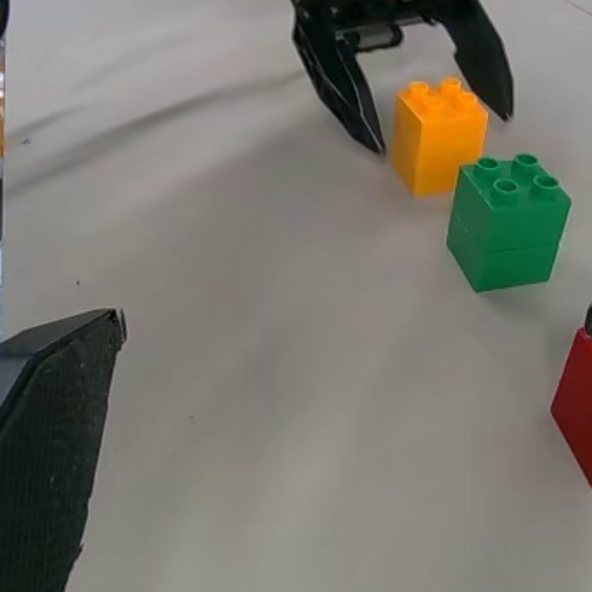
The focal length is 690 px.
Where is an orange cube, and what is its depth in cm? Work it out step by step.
Location: (438, 120)
Endpoints: (439, 87), (439, 193)
Size in pixels = 193 - 87 = 106 px
Physical size ≈ 4.5 cm
Depth = focal length × physical size / size in pixels = 690 × 4.5 / 106 = 29.3 cm
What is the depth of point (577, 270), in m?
0.265
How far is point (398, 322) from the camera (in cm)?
24.4
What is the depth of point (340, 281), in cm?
26.0
